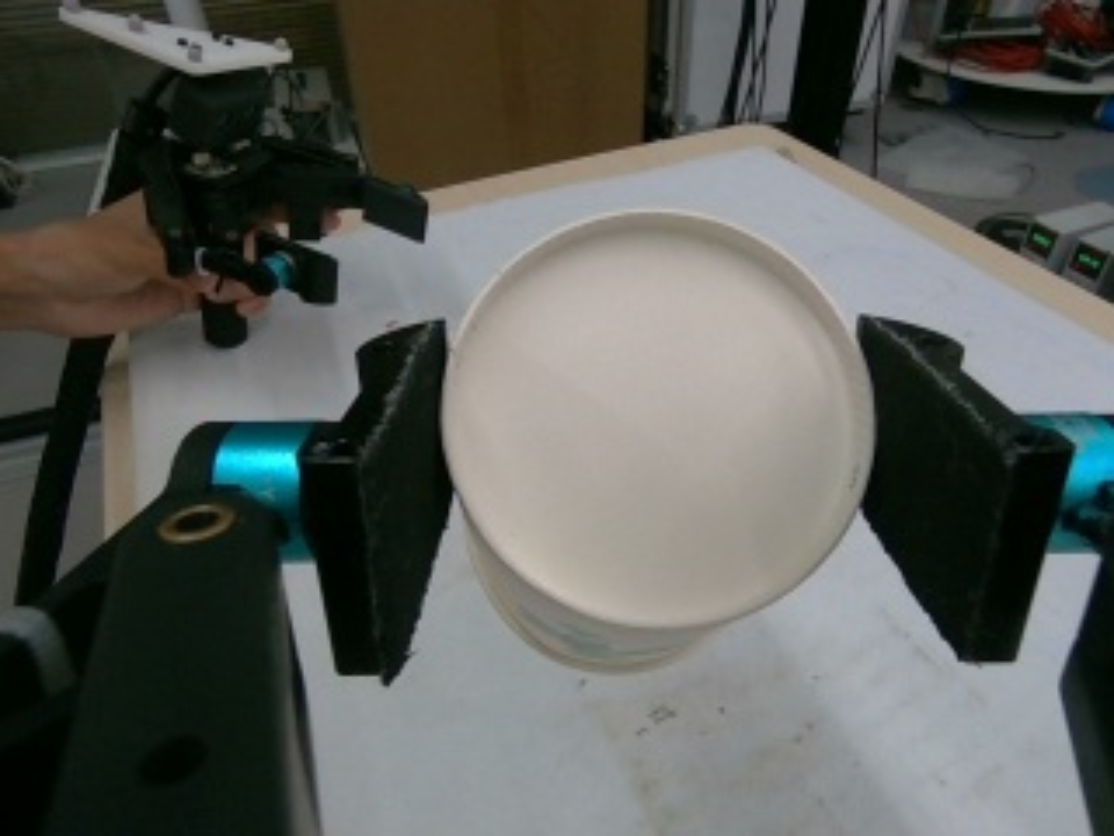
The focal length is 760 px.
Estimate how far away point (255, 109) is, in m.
0.377
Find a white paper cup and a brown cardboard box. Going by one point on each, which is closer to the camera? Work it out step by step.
White paper cup: pixel (659, 398), depth ≈ 9.8 cm
Brown cardboard box: pixel (496, 81), depth ≈ 176.9 cm
Depths: 9.8 < 176.9
Closer: white paper cup
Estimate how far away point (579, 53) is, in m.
1.824
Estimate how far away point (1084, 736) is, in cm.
7.2
